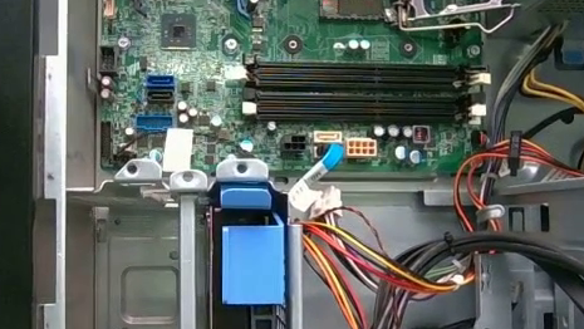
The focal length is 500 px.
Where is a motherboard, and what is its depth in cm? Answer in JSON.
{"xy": [251, 37], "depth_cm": 31.5}
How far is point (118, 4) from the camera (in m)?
0.31
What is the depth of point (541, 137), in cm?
33.7
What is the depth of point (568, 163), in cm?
33.7
